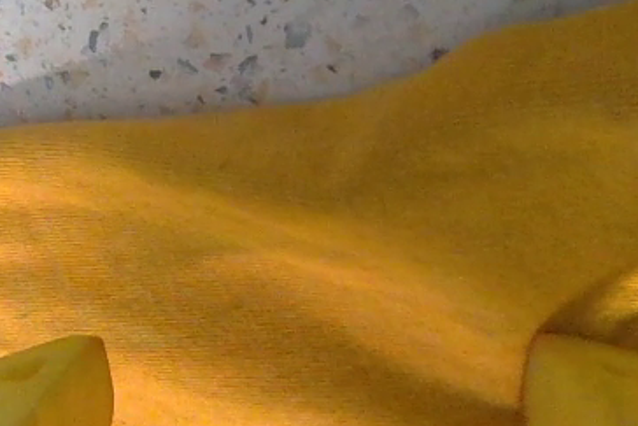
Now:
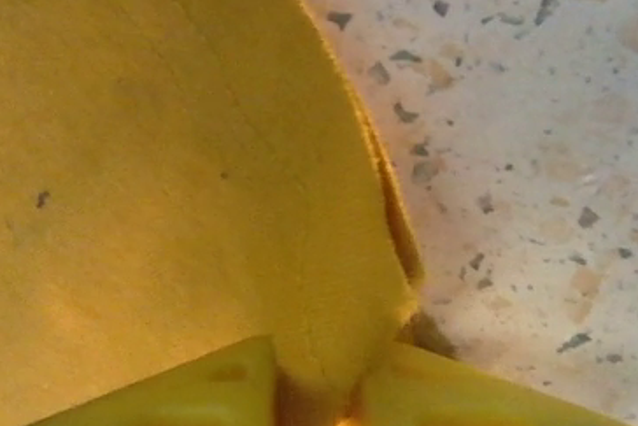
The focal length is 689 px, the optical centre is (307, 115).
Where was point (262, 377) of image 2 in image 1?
on the gripper
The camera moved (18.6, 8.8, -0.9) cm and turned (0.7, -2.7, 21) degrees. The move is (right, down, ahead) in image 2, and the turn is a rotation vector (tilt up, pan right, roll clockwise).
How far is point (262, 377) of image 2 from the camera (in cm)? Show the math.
Match in image 1: it moves with the camera, so can't triangulate
Depth ≈ 7.7 cm
